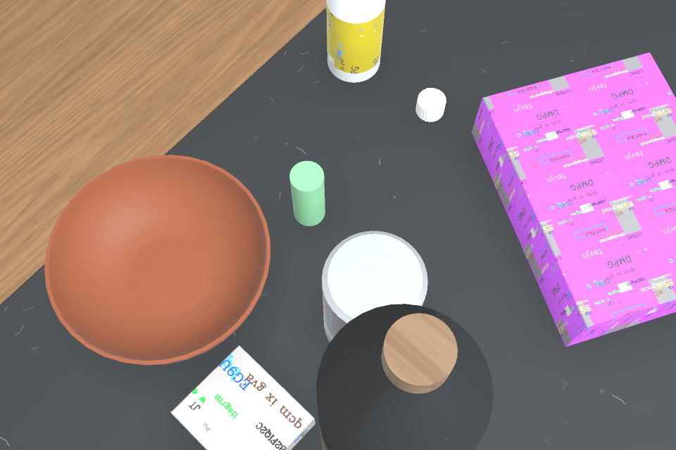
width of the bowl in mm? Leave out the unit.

173

